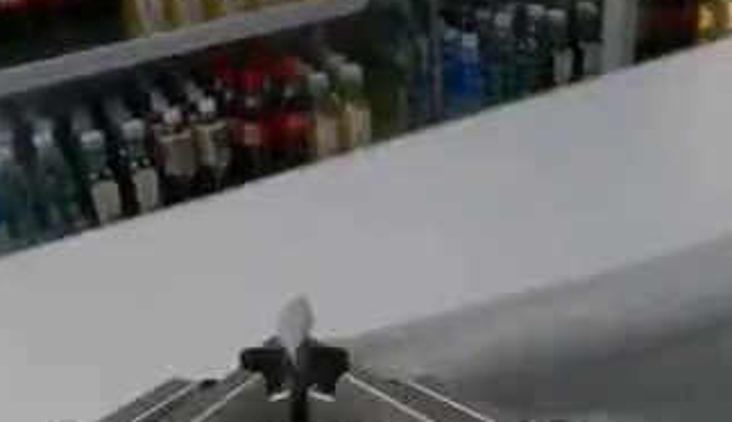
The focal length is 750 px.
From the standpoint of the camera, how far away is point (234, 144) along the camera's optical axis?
137.6cm

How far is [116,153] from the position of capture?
1.288m

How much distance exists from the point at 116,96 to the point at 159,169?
19.9 centimetres

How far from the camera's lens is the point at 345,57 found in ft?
4.938

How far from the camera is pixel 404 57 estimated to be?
54.37 inches

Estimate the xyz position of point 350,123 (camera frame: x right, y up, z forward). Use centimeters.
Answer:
(-3.6, 17.0, 145.8)

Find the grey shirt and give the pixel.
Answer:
(699,348)

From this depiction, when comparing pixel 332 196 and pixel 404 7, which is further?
pixel 404 7

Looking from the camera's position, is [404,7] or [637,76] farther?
[404,7]

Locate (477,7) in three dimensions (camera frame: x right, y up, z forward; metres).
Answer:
(0.231, 0.437, 1.644)

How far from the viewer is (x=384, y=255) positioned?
462 millimetres

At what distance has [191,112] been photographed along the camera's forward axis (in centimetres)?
132.5

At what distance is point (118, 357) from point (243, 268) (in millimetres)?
98

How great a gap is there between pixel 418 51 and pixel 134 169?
1.792ft

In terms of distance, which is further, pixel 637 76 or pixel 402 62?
pixel 402 62

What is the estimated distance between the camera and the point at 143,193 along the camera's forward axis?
4.274ft

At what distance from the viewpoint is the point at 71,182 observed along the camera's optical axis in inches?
48.91

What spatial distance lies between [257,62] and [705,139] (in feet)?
3.213
